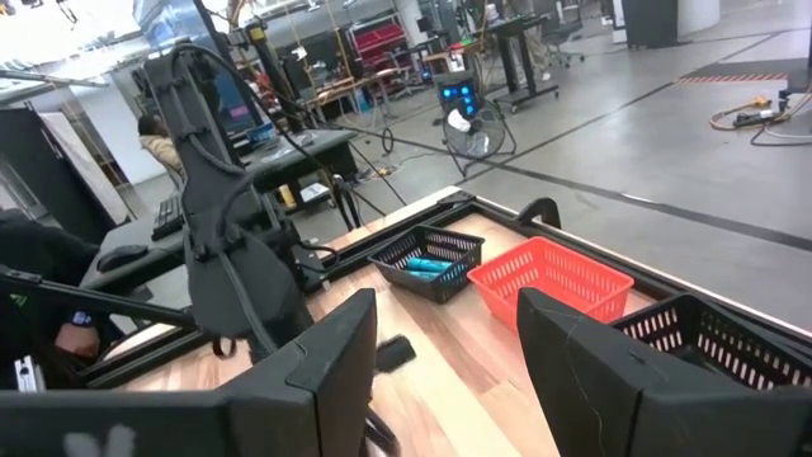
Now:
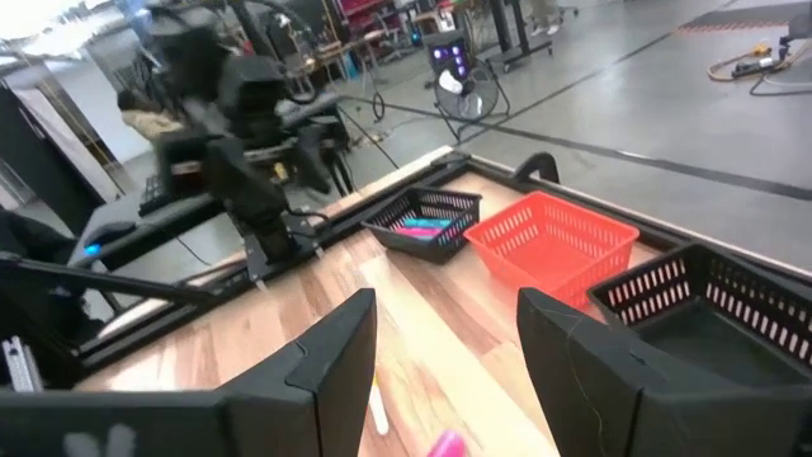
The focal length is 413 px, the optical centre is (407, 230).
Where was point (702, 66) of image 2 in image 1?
[704, 115]
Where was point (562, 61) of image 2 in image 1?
[568, 104]
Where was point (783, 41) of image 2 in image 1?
[782, 94]
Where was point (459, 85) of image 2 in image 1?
[467, 124]
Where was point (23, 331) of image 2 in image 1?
[35, 351]
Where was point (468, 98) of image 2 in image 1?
[476, 136]
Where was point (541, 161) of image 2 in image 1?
[543, 206]
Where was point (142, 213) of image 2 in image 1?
[155, 238]
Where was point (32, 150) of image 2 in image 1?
[48, 169]
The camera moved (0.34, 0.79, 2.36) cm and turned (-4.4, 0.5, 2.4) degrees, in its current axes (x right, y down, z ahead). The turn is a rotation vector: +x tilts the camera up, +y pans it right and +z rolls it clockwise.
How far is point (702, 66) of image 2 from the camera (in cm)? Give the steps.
Match in image 1: (704, 115)
Lens distortion: small
With the camera's turn undone = (704, 115) rotated by (4.4, -0.5, -2.4) degrees = (700, 68)
Parallax in x = 700 - 702 = -2 px, too small to triangulate
Estimated depth ≈ 287.5 cm
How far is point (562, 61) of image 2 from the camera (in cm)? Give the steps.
Match in image 1: (568, 104)
Lens distortion: small
With the camera's turn undone = (568, 104) rotated by (4.4, -0.5, -2.4) degrees = (562, 62)
Parallax in y = 62 - 61 = 1 px, too small to triangulate
Estimated depth ≈ 400.3 cm
